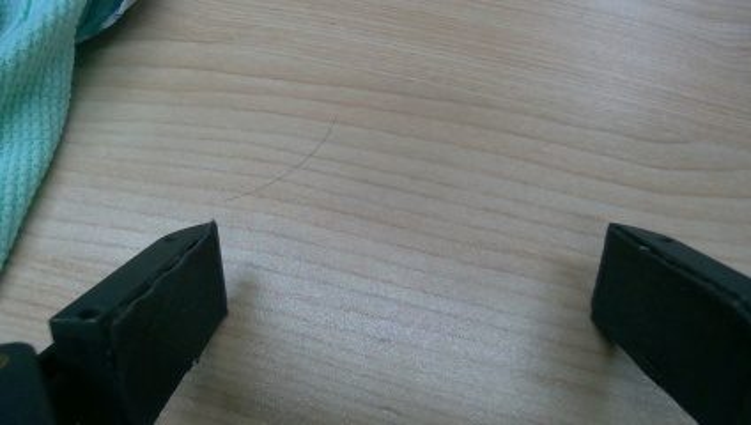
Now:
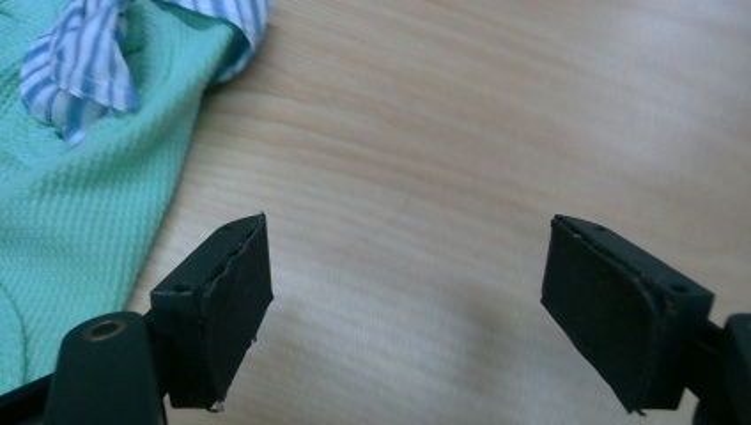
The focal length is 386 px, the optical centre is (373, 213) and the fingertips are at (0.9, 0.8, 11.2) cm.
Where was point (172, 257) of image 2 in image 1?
[54, 226]
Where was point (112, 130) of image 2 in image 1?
out of view
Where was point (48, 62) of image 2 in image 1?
out of view
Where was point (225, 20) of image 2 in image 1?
out of view
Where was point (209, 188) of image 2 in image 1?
[99, 147]
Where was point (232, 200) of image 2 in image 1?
[126, 156]
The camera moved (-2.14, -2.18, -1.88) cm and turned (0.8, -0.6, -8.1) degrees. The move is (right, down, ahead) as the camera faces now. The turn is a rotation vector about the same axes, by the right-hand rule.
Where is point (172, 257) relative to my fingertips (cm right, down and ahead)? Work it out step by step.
Match in image 1: (54, 226)
Lens distortion: small
Corrected for the turn = (54, 226) rotated by (-0.8, 0.6, 8.1) degrees = (62, 187)
Disparity in x = 62 - 172 = -110 px
Pixels from centre = 62 - 373 = -311 px
Depth = (focal length · move right - pixels from centre · move ahead) / disparity = (386 · (-2.14) - (-311) · (-1.88)) / (-110) = (-826.04 - 584.68) / (-110) = -1410.72 / (-110) = 12.8 cm
Right of the camera = (x - centre x) · depth / focal length = (172 - 373) · 12.8 / 386 = -6.7 cm
Down from the camera = (y - centre y) · depth / focal length = (257 - 213) · 12.8 / 386 = 1.5 cm
Offset = (right, down, depth) - fingertips = (-6.7, 1.5, 12.8) - (0.9, 0.8, 11.2) = (-7.6, 0.7, 1.6) cm
Would closing now pinch that exact spot? no
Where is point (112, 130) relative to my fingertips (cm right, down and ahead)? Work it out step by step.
Match in image 1: out of view, so can't triangulate
Depth by eye ≈ 13.3 cm
Right of the camera = (x - centre x) · depth / focal length = (112 - 373) · 13.3 / 386 = -9.0 cm
Down from the camera = (y - centre y) · depth / focal length = (130 - 213) · 13.3 / 386 = -2.9 cm
Offset = (right, down, depth) - fingertips = (-9.0, -2.9, 13.3) - (0.9, 0.8, 11.2) = (-9.9, -3.7, 2.1) cm
Would closing now pinch that exact spot? no
